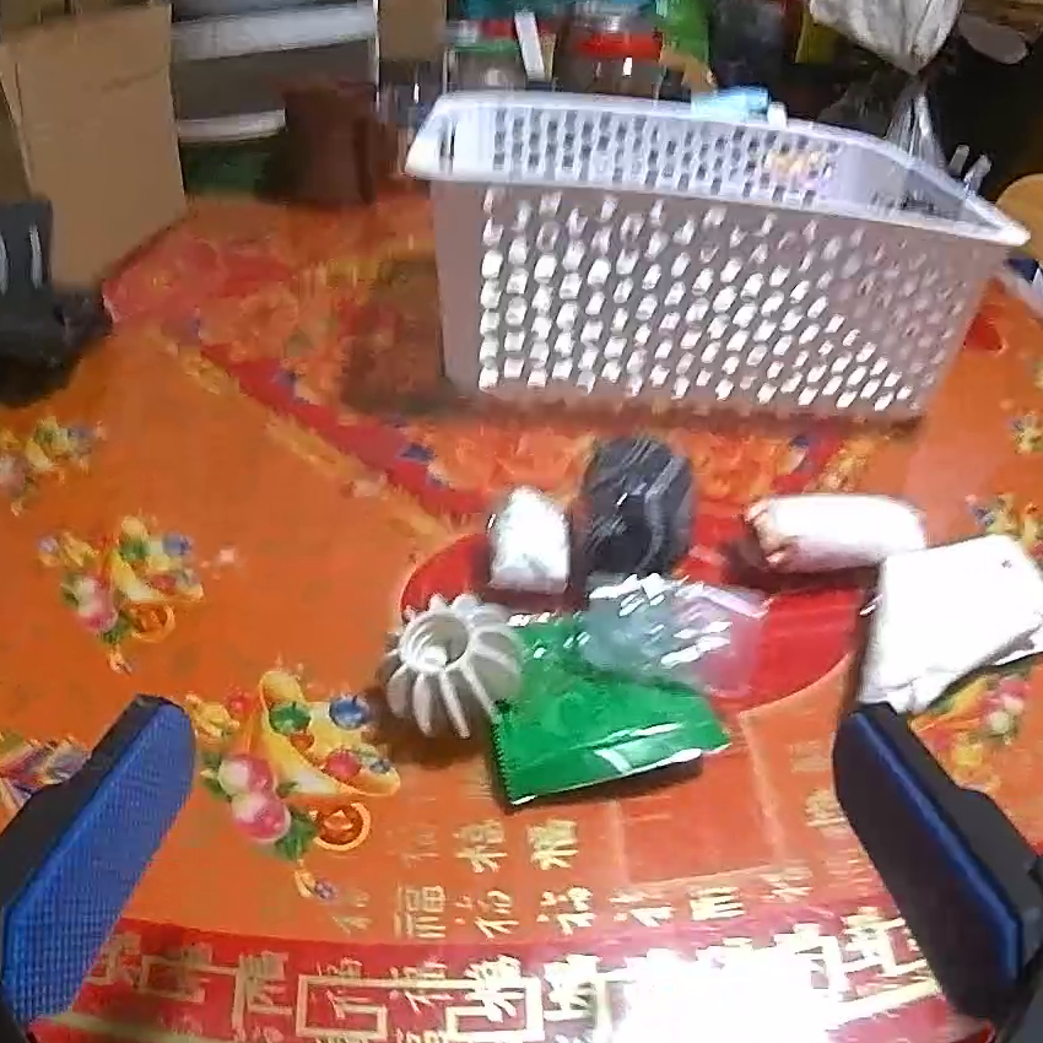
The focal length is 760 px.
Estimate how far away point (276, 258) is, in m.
0.517
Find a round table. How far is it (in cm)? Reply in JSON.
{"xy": [166, 496], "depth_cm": 31.0}
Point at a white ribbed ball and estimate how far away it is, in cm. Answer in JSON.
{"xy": [454, 668], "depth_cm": 21.0}
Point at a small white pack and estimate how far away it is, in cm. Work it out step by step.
Location: (531, 536)
Endpoints: (526, 594), (531, 489)
Size in the image = √((531 − 526)² + (594 − 489)²) = 105 px
Actual size ≈ 3.8 cm
Depth = focal length × actual size ÷ size in the image = 760 × 3.8 ÷ 105 = 27.5 cm
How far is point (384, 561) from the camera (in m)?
0.288
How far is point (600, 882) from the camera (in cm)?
19.2
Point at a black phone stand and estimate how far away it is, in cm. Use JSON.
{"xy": [14, 298], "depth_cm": 34.6}
